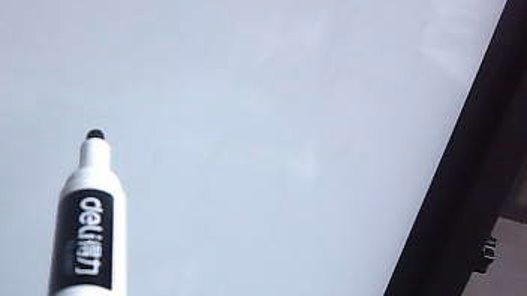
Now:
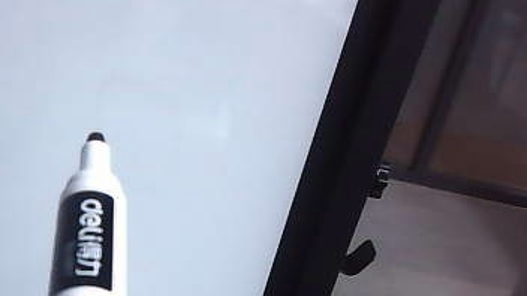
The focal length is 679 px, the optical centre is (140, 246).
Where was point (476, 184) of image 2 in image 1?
out of view
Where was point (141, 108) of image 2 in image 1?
[248, 171]
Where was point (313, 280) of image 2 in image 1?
out of view
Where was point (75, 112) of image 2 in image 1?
[184, 173]
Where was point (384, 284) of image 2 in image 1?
out of view
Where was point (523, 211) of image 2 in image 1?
out of view
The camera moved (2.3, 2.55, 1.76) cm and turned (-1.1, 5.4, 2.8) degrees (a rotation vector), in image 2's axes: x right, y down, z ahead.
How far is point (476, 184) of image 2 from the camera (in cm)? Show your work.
Match in image 1: out of view, so can't triangulate
Depth ≈ 304.1 cm
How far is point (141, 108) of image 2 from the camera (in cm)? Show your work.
Match in image 1: (248, 171)
Lens distortion: small
With the camera's turn undone = (248, 171) rotated by (1.1, -5.4, -2.8) degrees = (179, 155)
Disparity in y = 155 − 108 = 47 px
Pixels from centre = 155 − 246 = -91 px
Depth = (focal length × move down − pixels from centre × move ahead) / disparity = (679 × 2.55 − (-91) × 1.76) / 47 = (1731.45 − (-160.16)) / 47 = 1891.61 / 47 = 40.2 cm
